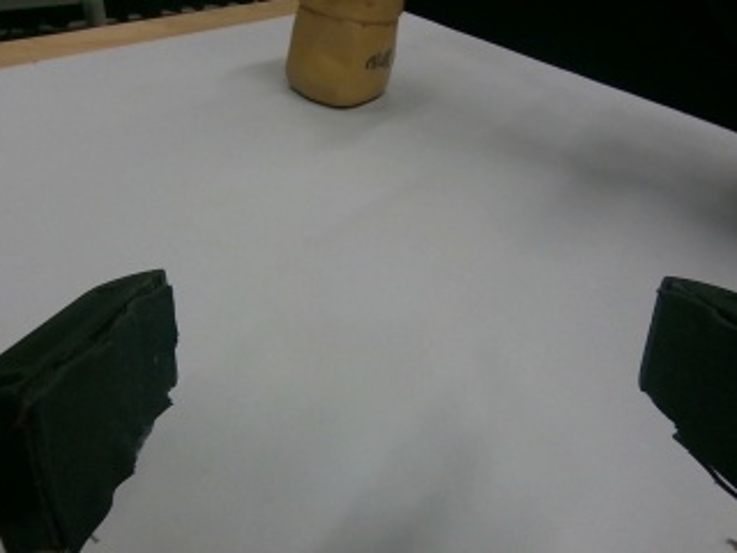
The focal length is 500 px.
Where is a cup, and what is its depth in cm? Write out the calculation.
Position in the image: (342, 51)
Endpoints: (289, 54), (394, 54)
Apparent size = 394 - 289 = 105 px
True size ≈ 7.6 cm
Distance from the camera = focal length * true size / apparent size = 500 * 7.6 / 105 = 36.2 cm
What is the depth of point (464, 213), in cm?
28.7
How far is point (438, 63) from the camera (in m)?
0.47
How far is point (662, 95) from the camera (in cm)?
50.4
